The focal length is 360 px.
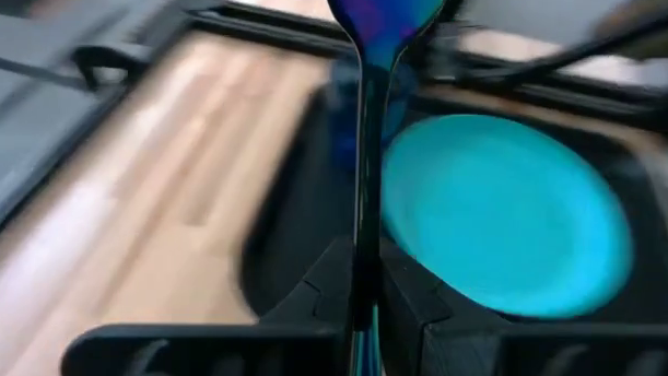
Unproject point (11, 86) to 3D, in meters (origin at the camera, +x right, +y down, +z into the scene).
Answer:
(-1.484, -0.465, 1.608)

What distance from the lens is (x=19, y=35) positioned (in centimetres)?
182.8

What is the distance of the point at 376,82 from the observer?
0.096 m

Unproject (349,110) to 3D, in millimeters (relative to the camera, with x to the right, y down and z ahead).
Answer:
(16, -82, 379)

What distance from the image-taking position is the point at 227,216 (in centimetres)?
38.5

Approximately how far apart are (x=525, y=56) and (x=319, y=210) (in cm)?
45.7

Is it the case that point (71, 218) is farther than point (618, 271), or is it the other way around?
point (71, 218)

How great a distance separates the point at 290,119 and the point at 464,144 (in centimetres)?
22.6

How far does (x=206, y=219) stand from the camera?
382mm

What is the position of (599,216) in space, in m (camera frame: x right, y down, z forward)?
(0.287, 0.031, 0.380)

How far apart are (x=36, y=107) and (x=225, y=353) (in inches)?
80.03

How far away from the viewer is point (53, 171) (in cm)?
39.9

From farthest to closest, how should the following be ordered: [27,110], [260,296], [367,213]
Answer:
[27,110] > [260,296] > [367,213]

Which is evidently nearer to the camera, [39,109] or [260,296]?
[260,296]

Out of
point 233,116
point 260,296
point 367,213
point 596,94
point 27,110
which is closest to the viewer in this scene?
point 367,213

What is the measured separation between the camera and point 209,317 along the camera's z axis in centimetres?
32.3

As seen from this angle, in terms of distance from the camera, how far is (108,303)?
1.066 feet

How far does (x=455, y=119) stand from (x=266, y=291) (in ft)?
0.987

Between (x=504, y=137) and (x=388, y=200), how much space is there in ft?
0.599

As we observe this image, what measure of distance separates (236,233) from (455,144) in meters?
0.281

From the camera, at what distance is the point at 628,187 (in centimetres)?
44.0

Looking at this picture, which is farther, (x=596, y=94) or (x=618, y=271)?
(x=596, y=94)

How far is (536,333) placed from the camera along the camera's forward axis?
0.035 meters
